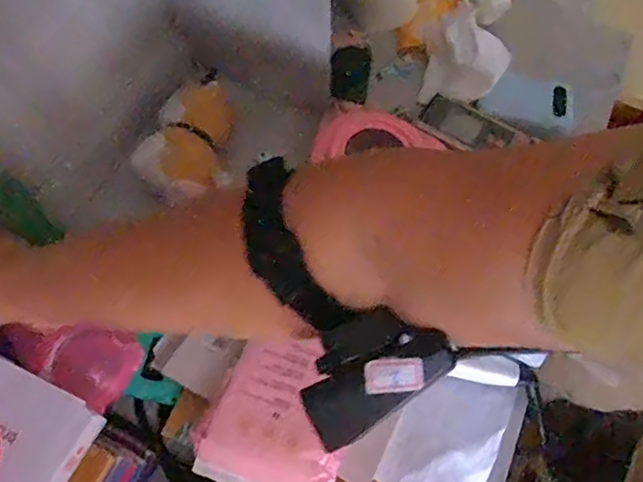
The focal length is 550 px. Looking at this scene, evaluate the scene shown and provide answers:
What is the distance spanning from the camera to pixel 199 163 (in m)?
0.569

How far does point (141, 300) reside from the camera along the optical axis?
0.513 metres

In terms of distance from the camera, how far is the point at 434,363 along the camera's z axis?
0.792ft

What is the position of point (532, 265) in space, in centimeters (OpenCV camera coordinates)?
(7.3, 0.8, 18.9)

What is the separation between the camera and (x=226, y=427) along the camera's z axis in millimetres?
416

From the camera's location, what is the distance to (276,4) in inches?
20.93

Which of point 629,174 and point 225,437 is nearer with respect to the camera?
point 629,174

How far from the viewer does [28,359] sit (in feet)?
1.330

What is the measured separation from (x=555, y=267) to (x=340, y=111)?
45.7 centimetres

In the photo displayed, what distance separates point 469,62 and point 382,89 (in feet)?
0.383

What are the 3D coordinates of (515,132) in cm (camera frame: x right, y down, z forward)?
(20.7, -11.6, 57.0)

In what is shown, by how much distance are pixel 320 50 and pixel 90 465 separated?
41.7 cm

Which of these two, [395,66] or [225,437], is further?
[395,66]

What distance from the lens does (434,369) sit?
24.1 centimetres

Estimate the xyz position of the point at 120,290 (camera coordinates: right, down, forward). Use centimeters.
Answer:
(-17.8, 4.3, 51.0)

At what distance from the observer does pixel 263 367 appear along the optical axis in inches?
16.92

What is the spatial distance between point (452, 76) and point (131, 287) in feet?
1.319

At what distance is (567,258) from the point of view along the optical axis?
177 millimetres

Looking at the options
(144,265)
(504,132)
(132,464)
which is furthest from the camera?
(504,132)

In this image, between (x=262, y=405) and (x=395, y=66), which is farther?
(x=395, y=66)

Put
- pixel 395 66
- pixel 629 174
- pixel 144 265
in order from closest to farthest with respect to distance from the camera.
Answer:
pixel 629 174 < pixel 144 265 < pixel 395 66

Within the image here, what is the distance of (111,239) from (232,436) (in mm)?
220

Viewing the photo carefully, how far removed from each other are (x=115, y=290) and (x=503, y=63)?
458 millimetres
